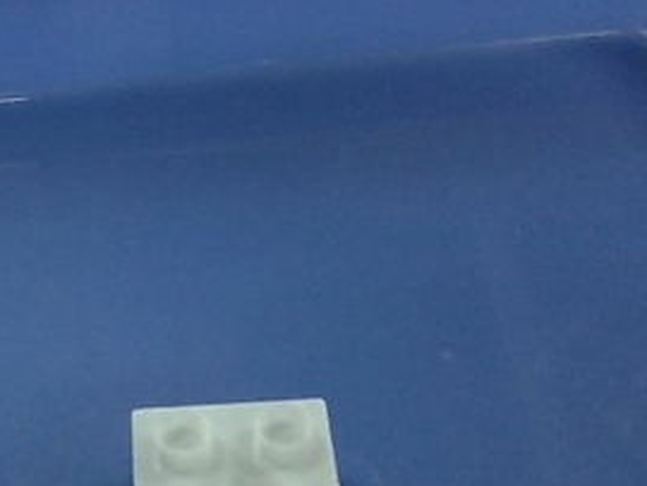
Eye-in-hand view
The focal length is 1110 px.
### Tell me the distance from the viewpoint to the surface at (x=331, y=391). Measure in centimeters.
20.9

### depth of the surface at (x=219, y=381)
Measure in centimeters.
20.8

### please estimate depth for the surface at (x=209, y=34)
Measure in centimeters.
26.4

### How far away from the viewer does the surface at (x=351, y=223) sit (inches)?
9.4

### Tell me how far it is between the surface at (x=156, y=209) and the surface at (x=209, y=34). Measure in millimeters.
50

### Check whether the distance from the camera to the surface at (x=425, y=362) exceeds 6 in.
Yes

